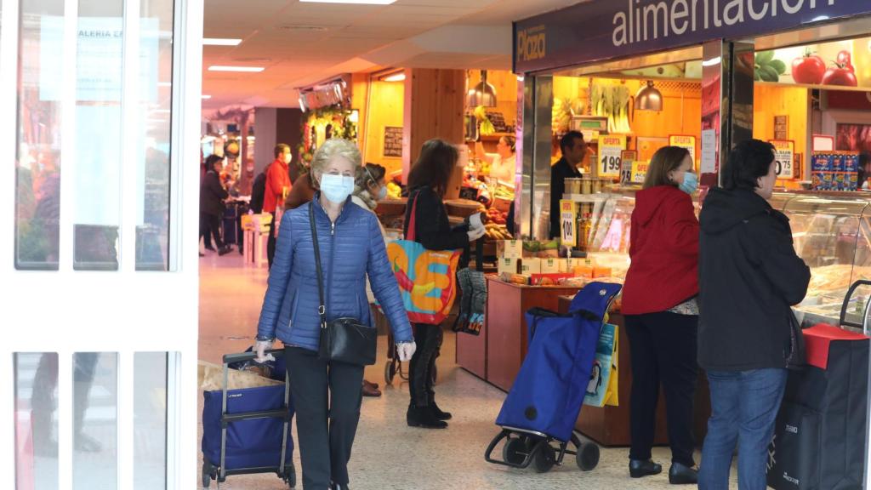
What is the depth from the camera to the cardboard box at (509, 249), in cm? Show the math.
Opposite edges: (497, 249), (522, 249)
True span across the line of sight ≈ 17.5 cm
Span in pixels = 522 − 497 = 25 px
Focal length ≈ 1110 px
Depth = focal length × true span / span in pixels = 1110 × 17.5 / 25 = 777.0 cm
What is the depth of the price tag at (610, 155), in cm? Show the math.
Opposite edges: (612, 134), (610, 177)
True span across the line of sight ≈ 33.6 cm
Span in pixels = √((612 − 610)² + (177 − 134)²) = 43 px
Depth = focal length × true span / span in pixels = 1110 × 33.6 / 43 = 867.3 cm
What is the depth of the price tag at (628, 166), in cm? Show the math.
Opposite edges: (629, 149), (628, 183)
True span across the line of sight ≈ 25.3 cm
Span in pixels = √((629 − 628)² + (183 − 149)²) = 34 px
Depth = focal length × true span / span in pixels = 1110 × 25.3 / 34 = 826.0 cm
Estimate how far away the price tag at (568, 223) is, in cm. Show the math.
Opposite edges: (568, 199), (568, 246)
True span across the line of sight ≈ 34.6 cm
Span in pixels = 246 − 199 = 47 px
Depth = focal length × true span / span in pixels = 1110 × 34.6 / 47 = 817.1 cm
